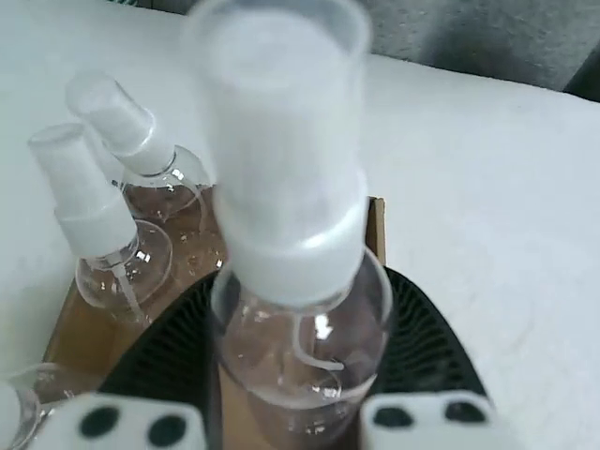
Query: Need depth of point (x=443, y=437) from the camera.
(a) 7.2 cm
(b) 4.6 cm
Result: (a)
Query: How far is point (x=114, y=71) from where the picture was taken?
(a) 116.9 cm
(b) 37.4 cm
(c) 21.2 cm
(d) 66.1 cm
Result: (b)
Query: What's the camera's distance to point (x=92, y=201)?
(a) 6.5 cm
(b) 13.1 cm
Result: (b)
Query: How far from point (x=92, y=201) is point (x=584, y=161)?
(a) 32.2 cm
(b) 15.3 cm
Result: (a)
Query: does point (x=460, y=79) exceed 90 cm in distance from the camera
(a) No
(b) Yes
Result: (a)
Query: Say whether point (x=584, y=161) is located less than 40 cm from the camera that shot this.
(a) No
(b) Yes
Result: (b)
